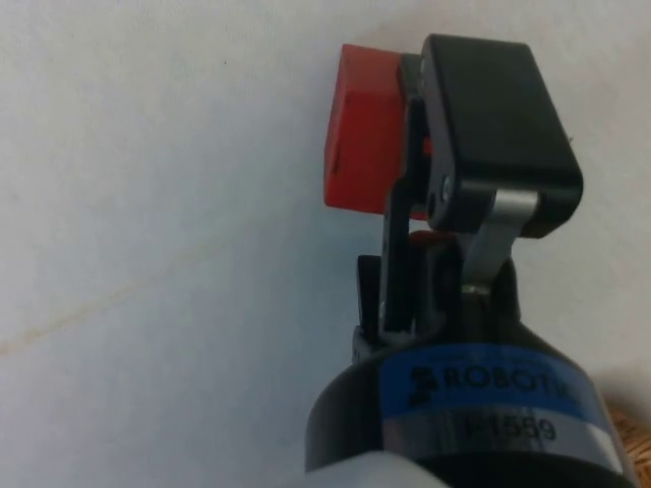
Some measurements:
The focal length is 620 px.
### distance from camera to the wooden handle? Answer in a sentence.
There isn't a wooden handle in this view.

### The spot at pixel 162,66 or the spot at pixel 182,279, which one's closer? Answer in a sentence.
The spot at pixel 162,66 is the nearer one.

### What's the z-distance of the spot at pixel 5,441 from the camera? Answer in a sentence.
Its depth is about 39 cm.

